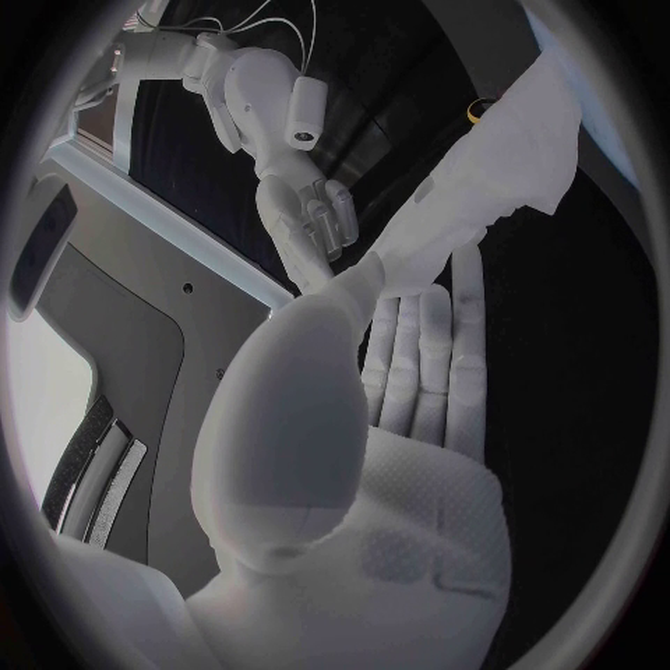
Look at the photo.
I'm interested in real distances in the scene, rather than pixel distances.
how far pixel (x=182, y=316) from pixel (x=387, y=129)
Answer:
151.5cm
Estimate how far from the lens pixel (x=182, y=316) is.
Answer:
100.1cm
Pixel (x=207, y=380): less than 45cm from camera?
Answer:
No
